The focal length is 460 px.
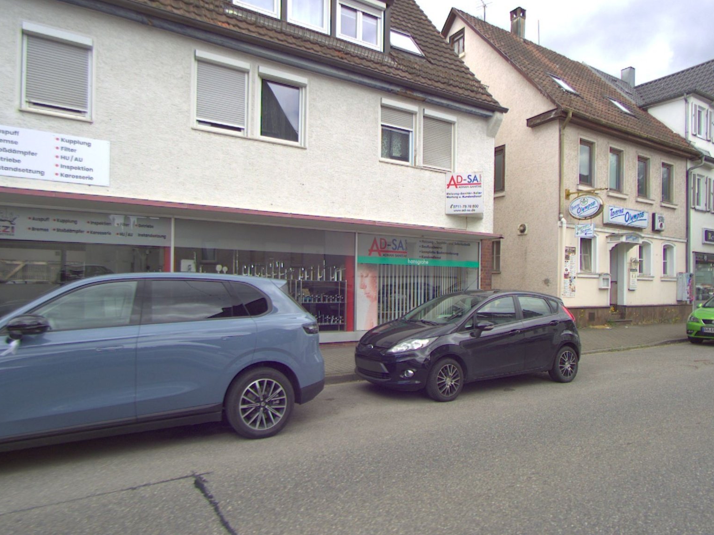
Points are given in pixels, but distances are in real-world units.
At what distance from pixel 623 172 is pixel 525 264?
5093mm

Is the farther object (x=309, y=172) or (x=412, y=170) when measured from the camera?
(x=412, y=170)

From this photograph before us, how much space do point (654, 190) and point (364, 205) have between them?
42.6ft

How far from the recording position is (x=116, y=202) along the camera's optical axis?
7.64m

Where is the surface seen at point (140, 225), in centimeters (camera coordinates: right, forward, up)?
(-383, 808, 71)

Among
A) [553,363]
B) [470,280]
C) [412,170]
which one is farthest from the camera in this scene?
[470,280]

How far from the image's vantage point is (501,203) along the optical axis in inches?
623

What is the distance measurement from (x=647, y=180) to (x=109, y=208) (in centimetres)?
1762

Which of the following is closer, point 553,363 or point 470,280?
point 553,363

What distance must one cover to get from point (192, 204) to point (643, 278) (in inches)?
632

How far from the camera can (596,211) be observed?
15.2 m

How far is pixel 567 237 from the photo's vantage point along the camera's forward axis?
1439 cm

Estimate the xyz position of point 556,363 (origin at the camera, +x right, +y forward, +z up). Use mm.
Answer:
(3191, 7353, -1477)

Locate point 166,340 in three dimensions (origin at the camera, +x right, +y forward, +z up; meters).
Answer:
(-1.74, 4.16, -0.64)

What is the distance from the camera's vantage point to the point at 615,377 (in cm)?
749

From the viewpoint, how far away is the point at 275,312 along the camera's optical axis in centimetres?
490

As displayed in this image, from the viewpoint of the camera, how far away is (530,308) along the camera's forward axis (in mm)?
7827

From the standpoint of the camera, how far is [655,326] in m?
14.7

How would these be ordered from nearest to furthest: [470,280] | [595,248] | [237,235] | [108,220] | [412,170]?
[108,220] → [237,235] → [412,170] → [470,280] → [595,248]

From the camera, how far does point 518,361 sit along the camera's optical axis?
22.6 ft

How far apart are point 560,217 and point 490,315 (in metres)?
8.07

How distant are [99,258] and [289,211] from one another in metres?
5.90
